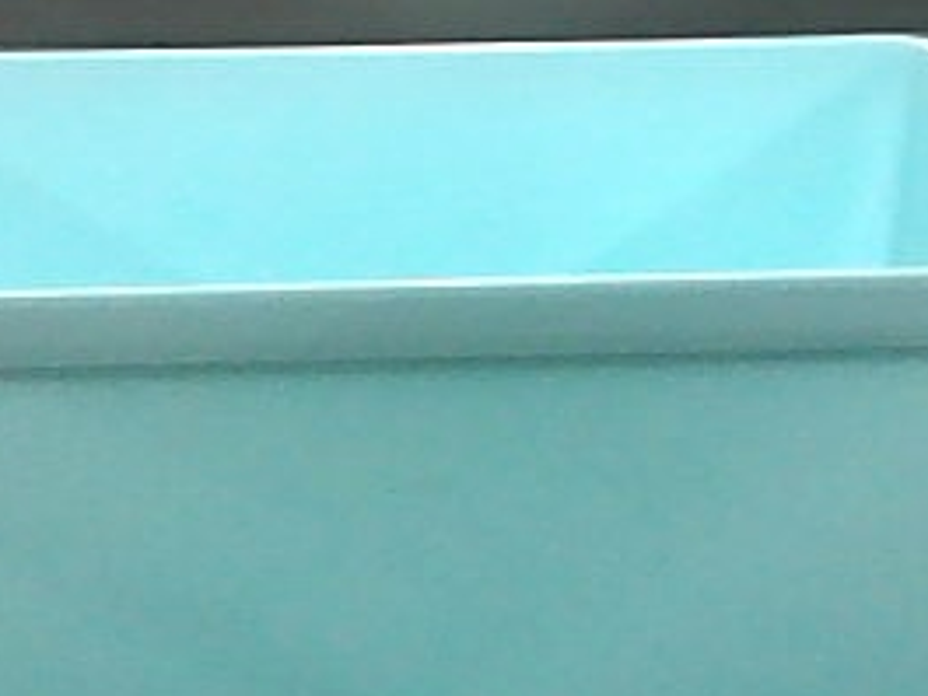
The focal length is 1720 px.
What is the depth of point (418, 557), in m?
0.308
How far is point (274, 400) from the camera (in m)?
0.295
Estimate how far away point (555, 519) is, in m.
0.304
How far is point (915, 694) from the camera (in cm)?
31.7
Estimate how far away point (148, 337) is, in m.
0.286
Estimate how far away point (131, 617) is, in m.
0.314
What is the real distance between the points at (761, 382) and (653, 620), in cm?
4.9
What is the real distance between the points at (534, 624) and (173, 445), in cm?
7.2
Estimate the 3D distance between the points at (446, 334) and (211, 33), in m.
0.862
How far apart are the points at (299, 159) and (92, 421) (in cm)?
23.0
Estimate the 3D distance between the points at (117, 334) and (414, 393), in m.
0.051
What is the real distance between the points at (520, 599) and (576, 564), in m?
0.013
